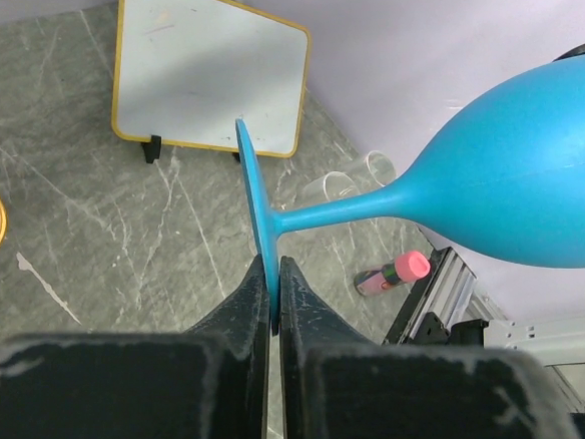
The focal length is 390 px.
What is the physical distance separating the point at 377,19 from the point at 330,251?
1.397ft

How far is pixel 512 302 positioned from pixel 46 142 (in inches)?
36.20

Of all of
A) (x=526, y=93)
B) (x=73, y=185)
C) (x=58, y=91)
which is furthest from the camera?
(x=58, y=91)

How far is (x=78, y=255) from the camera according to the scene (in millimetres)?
441

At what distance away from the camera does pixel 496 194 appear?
0.127m

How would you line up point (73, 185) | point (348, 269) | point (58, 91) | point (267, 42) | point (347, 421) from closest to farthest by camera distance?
point (347, 421) → point (73, 185) → point (58, 91) → point (267, 42) → point (348, 269)

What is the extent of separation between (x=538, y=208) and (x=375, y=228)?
0.639m

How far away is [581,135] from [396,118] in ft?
2.300

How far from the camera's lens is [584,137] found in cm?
11.7

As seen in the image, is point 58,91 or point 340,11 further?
point 340,11

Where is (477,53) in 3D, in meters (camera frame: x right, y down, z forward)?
(0.305, -0.274, 0.647)

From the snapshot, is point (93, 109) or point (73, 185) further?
point (93, 109)

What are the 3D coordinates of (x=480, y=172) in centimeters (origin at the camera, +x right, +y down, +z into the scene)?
(6.1, -1.5, 12.8)

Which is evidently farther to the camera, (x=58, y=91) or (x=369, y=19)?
(x=369, y=19)

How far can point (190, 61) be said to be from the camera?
0.529m

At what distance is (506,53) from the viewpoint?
0.626 meters

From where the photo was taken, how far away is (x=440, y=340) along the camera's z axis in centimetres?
71.5

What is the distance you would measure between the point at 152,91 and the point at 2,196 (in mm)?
217

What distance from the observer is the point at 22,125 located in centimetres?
45.7

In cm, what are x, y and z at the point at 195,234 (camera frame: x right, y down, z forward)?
(-13.3, 2.0, 53.6)

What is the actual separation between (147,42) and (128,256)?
0.892ft

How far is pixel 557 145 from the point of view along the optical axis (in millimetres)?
119

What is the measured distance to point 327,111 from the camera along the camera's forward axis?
86.3 centimetres
